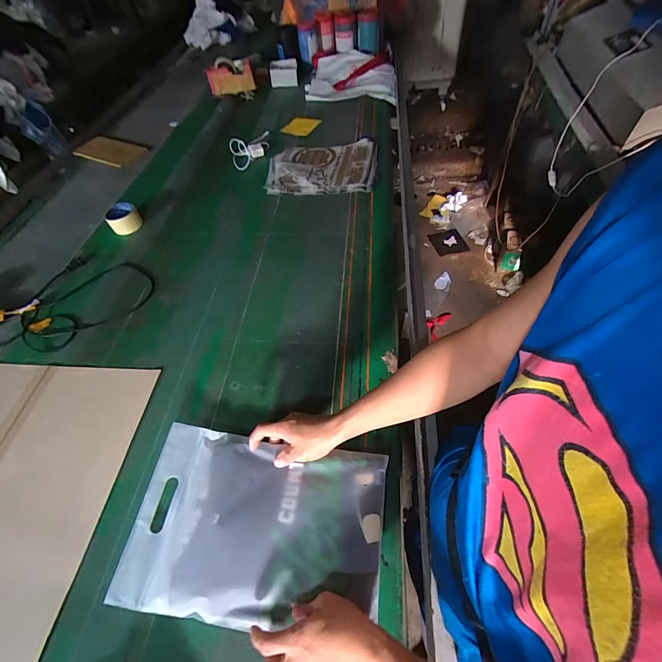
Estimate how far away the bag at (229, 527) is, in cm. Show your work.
Edges: (119, 557), (381, 557)
Actual size ≈ 38.4 cm
Size in pixels = 381 - 119 = 262 px
Focal length ≈ 340 px
Distance from the camera = focal length · actual size / size in pixels = 340 · 38.4 / 262 = 49.8 cm
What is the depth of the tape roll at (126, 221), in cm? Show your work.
Edges: (114, 204), (134, 233)
Actual size ≈ 10.1 cm
Size in pixels = √((134 - 114)² + (233 - 204)²) = 35 px
Distance from the camera = focal length · actual size / size in pixels = 340 · 10.1 / 35 = 98.1 cm
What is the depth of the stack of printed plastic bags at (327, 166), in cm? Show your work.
Edges: (268, 171), (377, 164)
Actual size ≈ 34.9 cm
Size in pixels = √((377 - 268)² + (171 - 164)²) = 109 px
Distance from the camera = focal length · actual size / size in pixels = 340 · 34.9 / 109 = 108.9 cm
